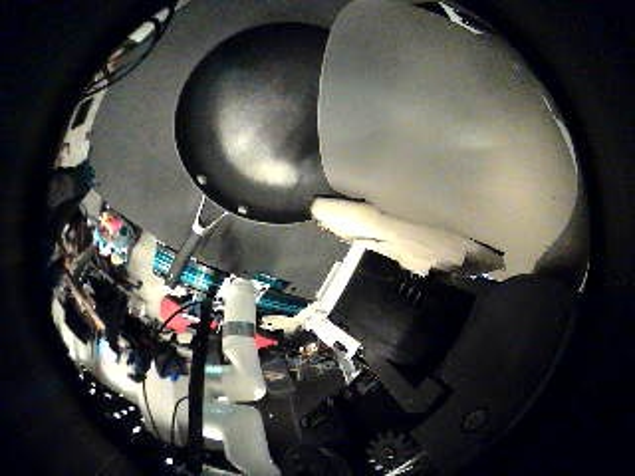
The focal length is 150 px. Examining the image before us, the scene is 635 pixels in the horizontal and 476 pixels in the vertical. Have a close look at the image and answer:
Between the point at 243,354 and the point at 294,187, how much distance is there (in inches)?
14.96

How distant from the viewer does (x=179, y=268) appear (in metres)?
0.150

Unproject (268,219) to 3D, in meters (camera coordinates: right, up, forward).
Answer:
(-0.059, 0.021, 0.186)

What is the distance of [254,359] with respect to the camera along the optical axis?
280 mm

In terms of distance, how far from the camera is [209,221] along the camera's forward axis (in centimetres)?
20.8

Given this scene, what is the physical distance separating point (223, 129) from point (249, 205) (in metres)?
0.103

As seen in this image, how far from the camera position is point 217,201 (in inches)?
5.89

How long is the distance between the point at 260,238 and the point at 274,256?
0.152 feet

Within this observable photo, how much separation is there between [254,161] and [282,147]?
0.040m

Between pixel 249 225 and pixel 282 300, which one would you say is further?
pixel 282 300

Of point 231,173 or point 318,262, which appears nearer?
point 231,173

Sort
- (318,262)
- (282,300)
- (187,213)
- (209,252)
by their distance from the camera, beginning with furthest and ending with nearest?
(282,300) > (318,262) > (209,252) > (187,213)

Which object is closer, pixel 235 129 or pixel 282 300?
pixel 235 129

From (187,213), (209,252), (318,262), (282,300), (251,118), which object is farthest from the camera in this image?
(282,300)

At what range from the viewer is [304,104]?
0.150 m

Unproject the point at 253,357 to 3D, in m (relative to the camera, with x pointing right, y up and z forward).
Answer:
(-0.149, -0.294, 0.279)

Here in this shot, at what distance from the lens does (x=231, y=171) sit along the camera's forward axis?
0.555ft

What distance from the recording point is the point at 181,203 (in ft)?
0.596

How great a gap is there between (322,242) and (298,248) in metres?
0.045

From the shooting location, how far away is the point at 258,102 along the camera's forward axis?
0.136m

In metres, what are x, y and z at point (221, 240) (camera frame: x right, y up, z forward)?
(-0.160, -0.009, 0.231)

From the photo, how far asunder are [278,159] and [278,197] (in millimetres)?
51

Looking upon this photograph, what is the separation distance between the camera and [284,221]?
18.8cm
